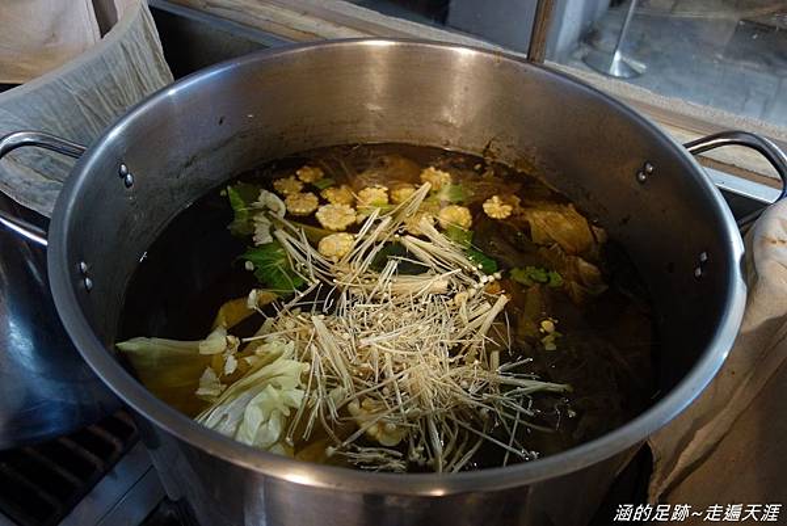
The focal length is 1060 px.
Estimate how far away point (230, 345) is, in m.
0.941
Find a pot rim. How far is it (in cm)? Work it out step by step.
Position in the image: (343, 474)
Edges: (54, 290), (715, 369)
Size in the image = √((715 − 54)² + (369 − 290)²) = 666 px
Real size ≈ 46.3 cm
Distance = focal length × real size ÷ size in the image = 1060 × 46.3 ÷ 666 = 73.7 cm
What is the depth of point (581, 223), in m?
1.092
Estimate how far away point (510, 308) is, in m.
1.000
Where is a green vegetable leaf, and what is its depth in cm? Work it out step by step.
Position in the image: (273, 268)
Edges: (252, 247), (295, 289)
Size in the image = √((295 − 252)² + (289 − 247)²) = 60 px
Real size ≈ 5.8 cm
Distance = focal length × real size ÷ size in the image = 1060 × 5.8 ÷ 60 = 102.5 cm
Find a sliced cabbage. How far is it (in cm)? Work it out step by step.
Position in the image: (261, 399)
Edges: (232, 437), (293, 344)
Size in the image = √((293 − 232)² + (437 − 344)²) = 111 px
Real size ≈ 9.1 cm
Distance = focal length × real size ÷ size in the image = 1060 × 9.1 ÷ 111 = 86.9 cm
